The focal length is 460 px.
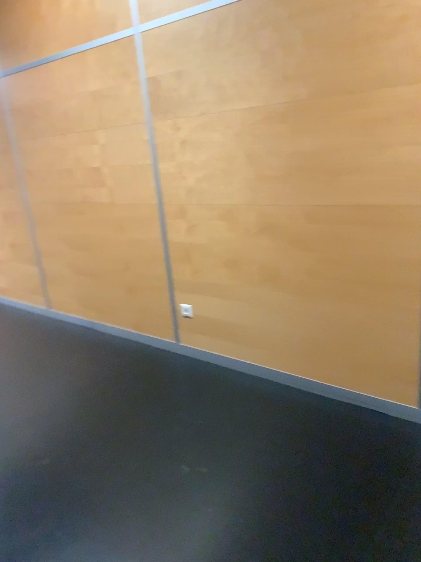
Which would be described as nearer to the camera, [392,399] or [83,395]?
[392,399]

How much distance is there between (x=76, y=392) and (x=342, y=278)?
1.72m

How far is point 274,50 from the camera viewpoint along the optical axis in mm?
2205

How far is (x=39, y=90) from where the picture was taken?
3.38 metres

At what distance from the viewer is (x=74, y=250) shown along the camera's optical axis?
3.69 metres

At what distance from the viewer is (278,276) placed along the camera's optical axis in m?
2.57

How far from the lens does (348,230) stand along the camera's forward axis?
7.34ft

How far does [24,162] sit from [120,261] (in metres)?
1.26

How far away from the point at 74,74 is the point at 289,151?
66.5 inches

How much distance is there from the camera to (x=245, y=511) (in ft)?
6.02

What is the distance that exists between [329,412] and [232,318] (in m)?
0.80

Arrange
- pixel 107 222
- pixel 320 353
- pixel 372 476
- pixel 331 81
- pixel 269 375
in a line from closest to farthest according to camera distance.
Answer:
1. pixel 372 476
2. pixel 331 81
3. pixel 320 353
4. pixel 269 375
5. pixel 107 222

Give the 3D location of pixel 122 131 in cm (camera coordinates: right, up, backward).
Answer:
(-56, 92, -298)

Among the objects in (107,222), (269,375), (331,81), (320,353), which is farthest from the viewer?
(107,222)

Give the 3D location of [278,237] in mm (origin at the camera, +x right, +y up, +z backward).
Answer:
(370, 202, -2494)

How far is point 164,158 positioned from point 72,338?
5.53ft

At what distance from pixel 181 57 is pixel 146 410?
1.96 metres

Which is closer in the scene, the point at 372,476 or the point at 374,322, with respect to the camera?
the point at 372,476

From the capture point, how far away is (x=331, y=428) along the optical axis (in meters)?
2.29

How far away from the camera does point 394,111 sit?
77.1 inches

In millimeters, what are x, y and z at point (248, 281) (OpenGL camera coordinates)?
(223, -36, -2707)

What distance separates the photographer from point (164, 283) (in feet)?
10.3

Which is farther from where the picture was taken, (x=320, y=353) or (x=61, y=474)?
(x=320, y=353)
